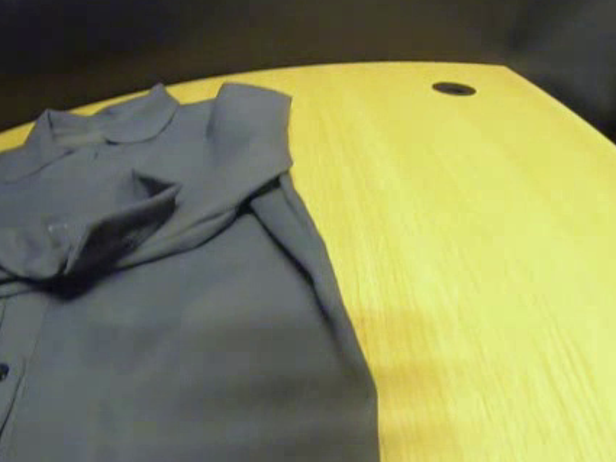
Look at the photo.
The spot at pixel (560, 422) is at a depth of 18.0 cm.
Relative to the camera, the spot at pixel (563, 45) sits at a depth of 59.1 cm.
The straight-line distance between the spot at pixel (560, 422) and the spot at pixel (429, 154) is 28.9 cm.
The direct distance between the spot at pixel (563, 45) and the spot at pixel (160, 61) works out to 58.8 cm.
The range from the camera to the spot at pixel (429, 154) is 40.9 cm.
